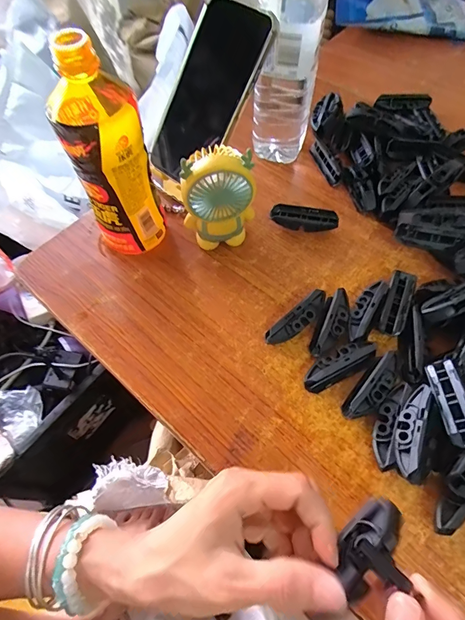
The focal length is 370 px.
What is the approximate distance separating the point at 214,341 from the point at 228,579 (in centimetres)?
20.0

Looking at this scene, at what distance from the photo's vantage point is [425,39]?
614 mm

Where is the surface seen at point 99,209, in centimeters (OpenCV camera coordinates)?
(-13.0, -9.7, 35.7)

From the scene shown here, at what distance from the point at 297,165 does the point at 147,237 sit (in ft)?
0.730

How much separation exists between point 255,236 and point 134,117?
0.562ft

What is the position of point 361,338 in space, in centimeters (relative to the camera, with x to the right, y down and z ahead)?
(11.4, 2.5, 32.7)

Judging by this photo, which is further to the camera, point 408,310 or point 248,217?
point 248,217

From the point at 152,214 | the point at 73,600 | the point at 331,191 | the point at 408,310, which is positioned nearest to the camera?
the point at 73,600

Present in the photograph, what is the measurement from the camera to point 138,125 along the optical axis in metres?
0.302

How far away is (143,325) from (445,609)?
0.292 meters

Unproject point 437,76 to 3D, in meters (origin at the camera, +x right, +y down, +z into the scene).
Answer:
(0.307, -0.349, 0.565)

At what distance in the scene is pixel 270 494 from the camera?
197mm

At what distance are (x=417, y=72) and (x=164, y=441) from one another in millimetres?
684

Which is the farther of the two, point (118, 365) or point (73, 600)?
point (118, 365)

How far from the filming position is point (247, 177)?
32.5 cm

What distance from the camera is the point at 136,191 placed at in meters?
0.341

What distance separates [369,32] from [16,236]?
638mm

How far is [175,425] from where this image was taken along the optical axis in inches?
12.20

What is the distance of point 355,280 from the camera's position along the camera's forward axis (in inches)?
14.91

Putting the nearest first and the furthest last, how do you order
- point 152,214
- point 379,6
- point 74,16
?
point 152,214, point 379,6, point 74,16

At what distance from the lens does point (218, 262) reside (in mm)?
395

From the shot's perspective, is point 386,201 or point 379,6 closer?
point 386,201

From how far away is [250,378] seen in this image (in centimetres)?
32.8
